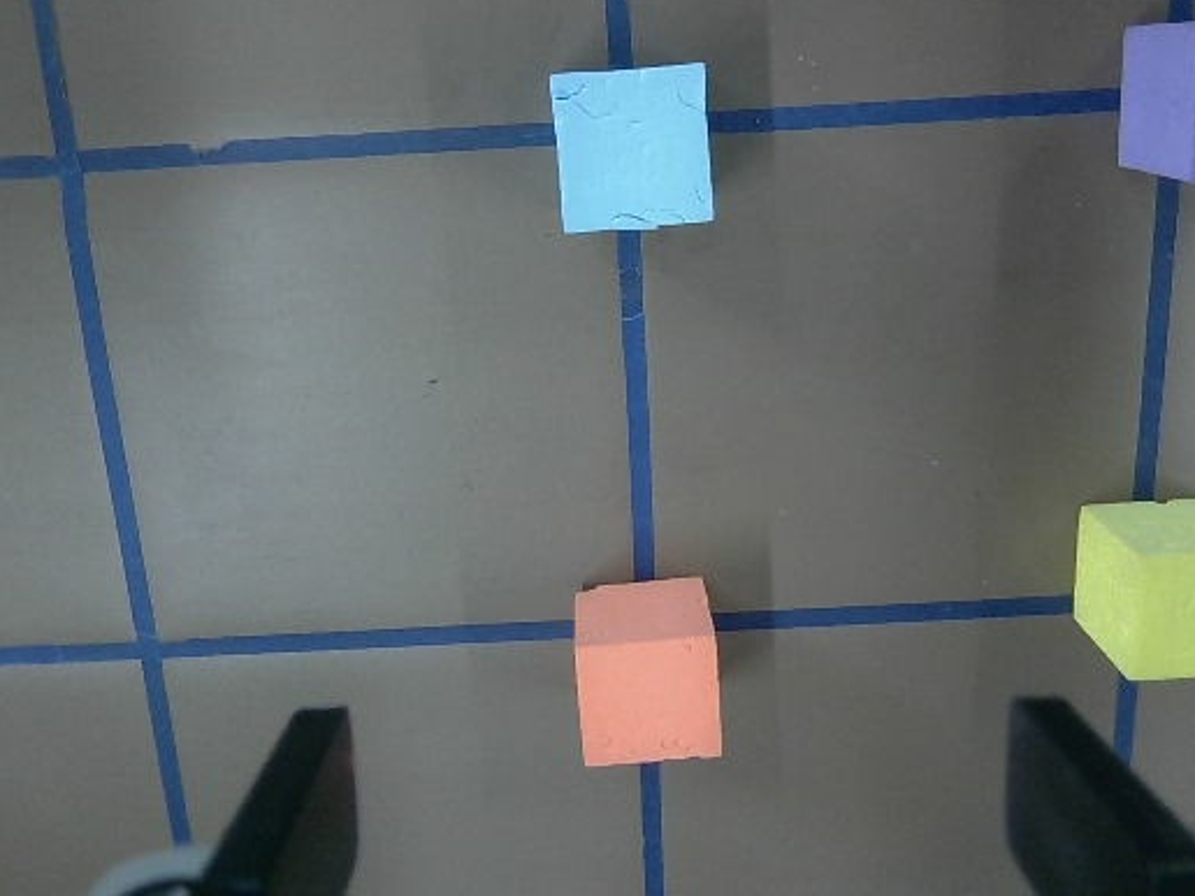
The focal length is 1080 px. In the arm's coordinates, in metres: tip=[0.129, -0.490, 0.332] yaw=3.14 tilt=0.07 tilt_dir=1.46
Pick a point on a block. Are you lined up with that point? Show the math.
Block: pixel (1175, 581)
Spot straight below the gripper: (627, 333)
Error right in the image: about 0.226 m
Error up in the image: about -0.102 m
Image right, in the arm's axes = (cos(yaw), sin(yaw)) = (cos(3.14), sin(3.14)) = (-1.000, 0.002)
Image up, in the arm's axes = (-sin(yaw), cos(yaw)) = (-0.002, -1.000)
Move = error right * image right + error up * image up = 0.226 * (-1.000, 0.002) + (-0.102) * (-0.002, -1.000) = (-0.226, 0.102) m
New position = tip + move = (0.129, -0.490) + (-0.226, 0.102) = (-0.097, -0.388) m
Length of the move = sqrt((-0.226)^2 + 0.102^2) = 0.248 m
Lined up (within 0.02 m)? 0.248 >= 0.02, so no
